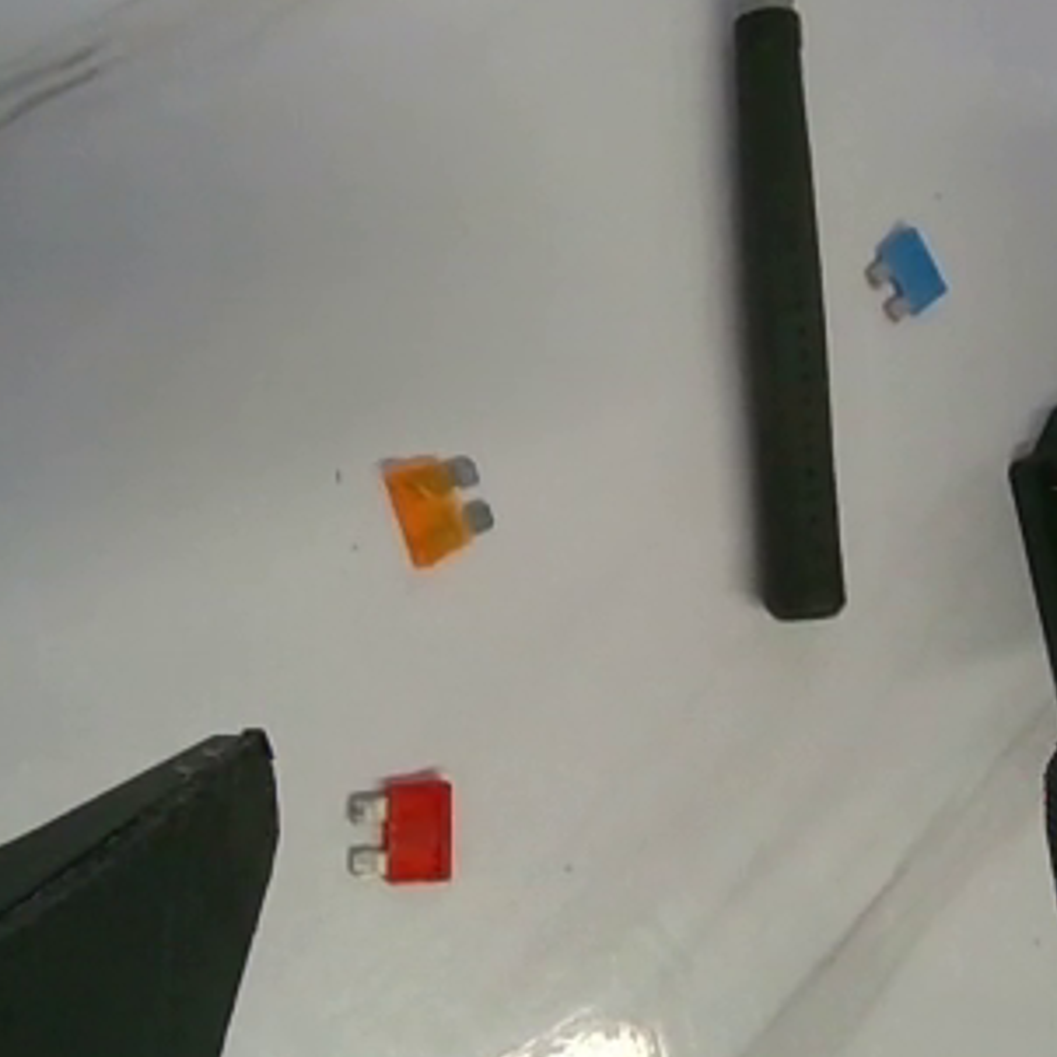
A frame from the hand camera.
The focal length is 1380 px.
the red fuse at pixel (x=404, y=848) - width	16 millimeters.
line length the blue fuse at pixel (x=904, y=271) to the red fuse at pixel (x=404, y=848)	187 millimeters.
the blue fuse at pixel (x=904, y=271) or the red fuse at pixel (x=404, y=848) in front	The red fuse.
